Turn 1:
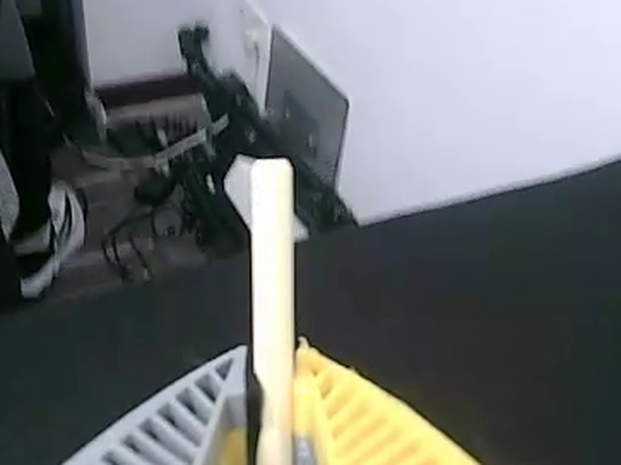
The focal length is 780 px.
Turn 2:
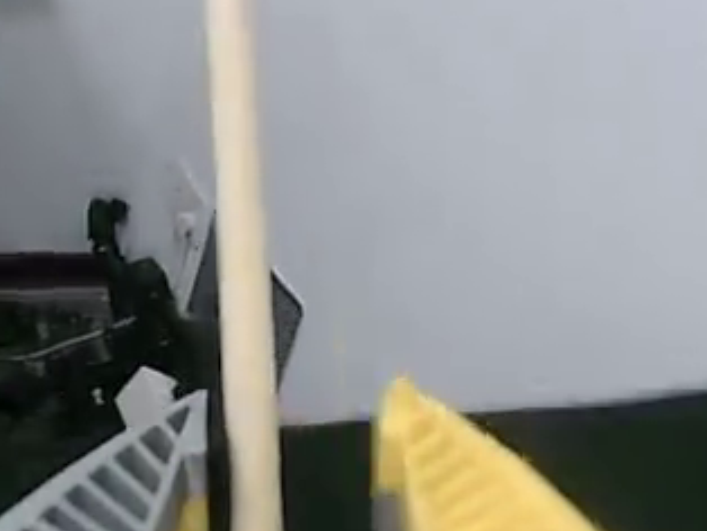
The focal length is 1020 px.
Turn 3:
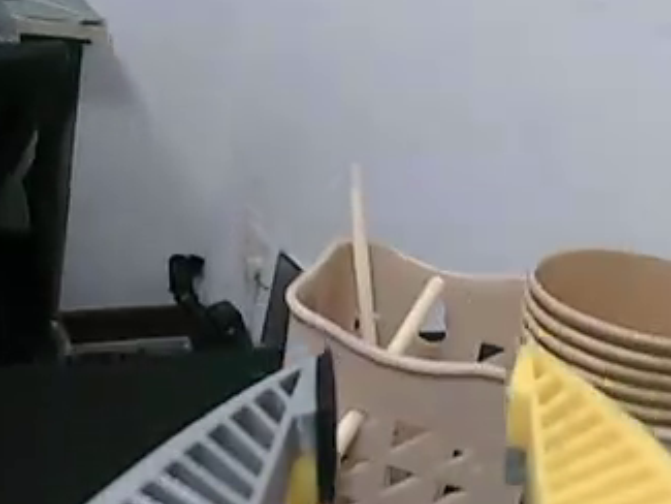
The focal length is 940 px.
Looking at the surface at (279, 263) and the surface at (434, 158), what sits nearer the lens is the surface at (434, 158).
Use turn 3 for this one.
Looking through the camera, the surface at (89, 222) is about 190.7 centimetres away.
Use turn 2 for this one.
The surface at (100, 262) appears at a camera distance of 183.6 centimetres.
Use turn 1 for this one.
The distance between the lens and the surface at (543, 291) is 50.6 centimetres.
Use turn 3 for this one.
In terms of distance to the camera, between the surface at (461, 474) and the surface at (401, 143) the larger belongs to the surface at (401, 143).
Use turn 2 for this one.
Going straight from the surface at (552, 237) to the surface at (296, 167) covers 47.3 centimetres.
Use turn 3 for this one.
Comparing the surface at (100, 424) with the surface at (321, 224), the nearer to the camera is the surface at (100, 424).
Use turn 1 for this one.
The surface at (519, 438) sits 42.3 centimetres from the camera.
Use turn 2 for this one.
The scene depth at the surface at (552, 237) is 94.4 centimetres.
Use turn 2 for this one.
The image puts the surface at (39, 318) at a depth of 177.8 centimetres.
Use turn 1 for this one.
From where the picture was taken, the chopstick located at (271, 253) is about 13.4 centimetres away.
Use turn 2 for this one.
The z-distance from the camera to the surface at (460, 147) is 104.7 centimetres.
